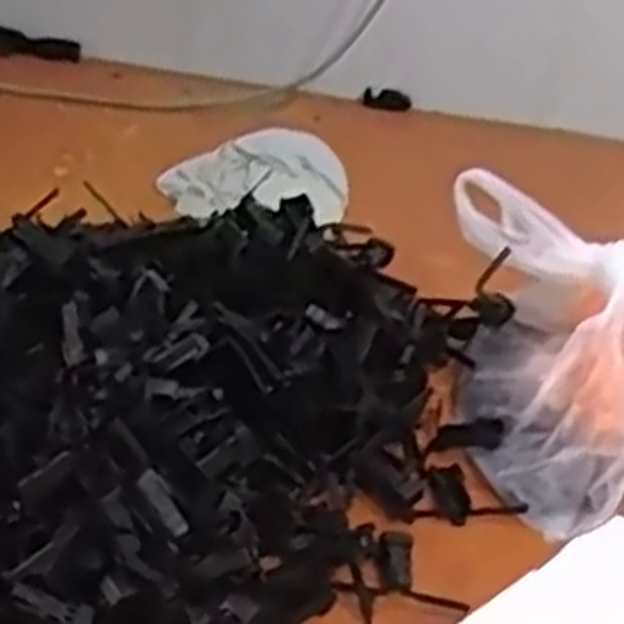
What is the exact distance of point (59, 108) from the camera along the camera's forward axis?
1.070 metres

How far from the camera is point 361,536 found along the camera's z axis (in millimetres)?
651

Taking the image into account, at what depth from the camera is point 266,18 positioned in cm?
115.9

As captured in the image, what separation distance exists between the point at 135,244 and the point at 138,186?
0.354 metres

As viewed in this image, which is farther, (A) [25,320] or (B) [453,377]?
(B) [453,377]

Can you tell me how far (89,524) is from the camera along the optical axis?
0.581 m

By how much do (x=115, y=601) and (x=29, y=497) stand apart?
0.082 meters

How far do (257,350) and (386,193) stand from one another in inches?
19.35

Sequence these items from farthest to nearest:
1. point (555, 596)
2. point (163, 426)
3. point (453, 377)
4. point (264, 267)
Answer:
point (453, 377), point (264, 267), point (163, 426), point (555, 596)

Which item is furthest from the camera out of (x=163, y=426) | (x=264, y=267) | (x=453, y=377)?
(x=453, y=377)

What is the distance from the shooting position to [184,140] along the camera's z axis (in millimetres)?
1102

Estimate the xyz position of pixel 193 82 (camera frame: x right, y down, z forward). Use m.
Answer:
(-0.124, -0.231, 1.140)

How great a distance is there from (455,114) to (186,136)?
30.0cm

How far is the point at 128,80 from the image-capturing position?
1.181 metres

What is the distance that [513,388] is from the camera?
750 mm

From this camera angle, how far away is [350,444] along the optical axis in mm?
686

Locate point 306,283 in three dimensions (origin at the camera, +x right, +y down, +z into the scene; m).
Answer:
(-0.005, -0.018, 0.753)

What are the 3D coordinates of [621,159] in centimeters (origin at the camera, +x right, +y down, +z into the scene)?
(31.6, -15.0, 118.6)

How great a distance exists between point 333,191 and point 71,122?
0.261m

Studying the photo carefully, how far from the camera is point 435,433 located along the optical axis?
75.4cm

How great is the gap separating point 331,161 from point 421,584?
1.676 ft

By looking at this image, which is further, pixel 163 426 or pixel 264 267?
pixel 264 267
